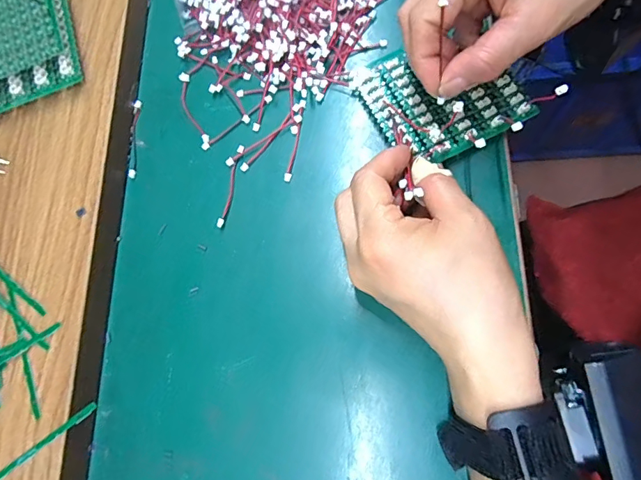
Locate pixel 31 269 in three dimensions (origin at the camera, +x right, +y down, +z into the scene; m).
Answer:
(-0.174, 0.018, 0.272)

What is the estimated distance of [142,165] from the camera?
1.005 ft

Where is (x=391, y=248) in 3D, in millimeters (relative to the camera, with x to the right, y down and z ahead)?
(32, 4, 202)

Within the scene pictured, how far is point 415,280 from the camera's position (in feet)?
0.664

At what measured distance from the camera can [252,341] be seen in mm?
276

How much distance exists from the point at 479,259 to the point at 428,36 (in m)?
0.121

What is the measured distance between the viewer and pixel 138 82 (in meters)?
0.325

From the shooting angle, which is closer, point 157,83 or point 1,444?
point 1,444

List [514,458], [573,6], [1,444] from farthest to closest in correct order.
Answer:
[1,444]
[573,6]
[514,458]

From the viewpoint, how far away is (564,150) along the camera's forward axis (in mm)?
970

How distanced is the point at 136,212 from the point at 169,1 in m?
0.165

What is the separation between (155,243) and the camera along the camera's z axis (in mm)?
292

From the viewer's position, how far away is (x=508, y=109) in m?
0.275

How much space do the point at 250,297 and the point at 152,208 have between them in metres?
0.090

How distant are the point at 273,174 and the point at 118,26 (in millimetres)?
151

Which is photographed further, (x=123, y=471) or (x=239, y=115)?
(x=239, y=115)

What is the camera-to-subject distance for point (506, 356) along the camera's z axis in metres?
0.199

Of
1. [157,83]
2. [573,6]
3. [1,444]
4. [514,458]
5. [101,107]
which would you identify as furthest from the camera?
[157,83]

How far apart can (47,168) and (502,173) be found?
0.289 m

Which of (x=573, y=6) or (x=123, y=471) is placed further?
(x=123, y=471)

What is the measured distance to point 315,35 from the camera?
0.299m

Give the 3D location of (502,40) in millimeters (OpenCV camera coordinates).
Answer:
(92, -101, 225)

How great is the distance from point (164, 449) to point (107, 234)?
13.8cm
